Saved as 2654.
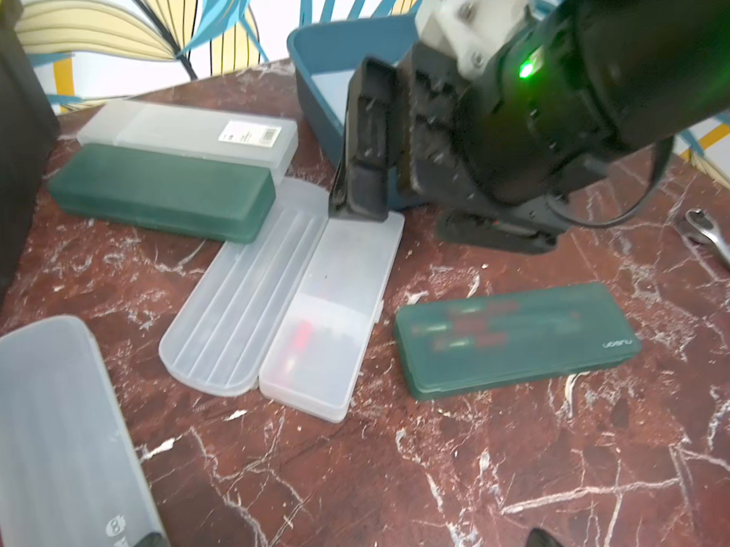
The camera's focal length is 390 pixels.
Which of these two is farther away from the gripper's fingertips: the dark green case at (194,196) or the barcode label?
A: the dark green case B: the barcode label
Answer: B
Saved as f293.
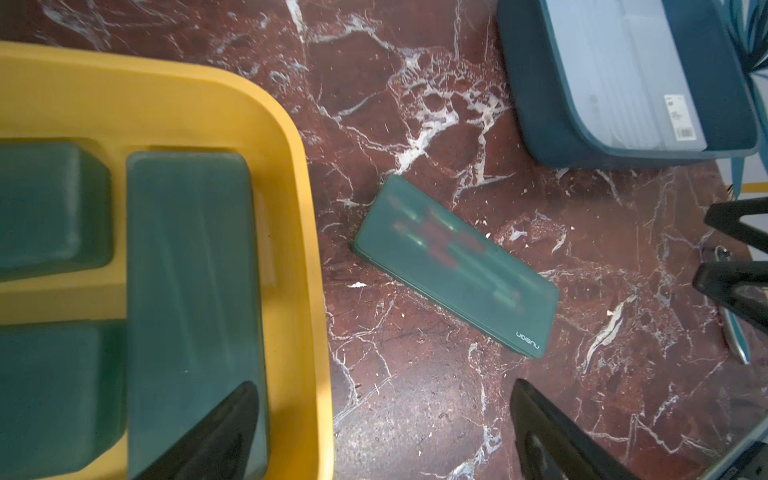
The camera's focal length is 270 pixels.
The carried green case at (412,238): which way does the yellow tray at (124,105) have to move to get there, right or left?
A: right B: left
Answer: A
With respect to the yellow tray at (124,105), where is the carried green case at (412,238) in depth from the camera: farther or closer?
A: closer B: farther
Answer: B
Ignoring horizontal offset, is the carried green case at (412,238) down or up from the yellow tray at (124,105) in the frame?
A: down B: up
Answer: A
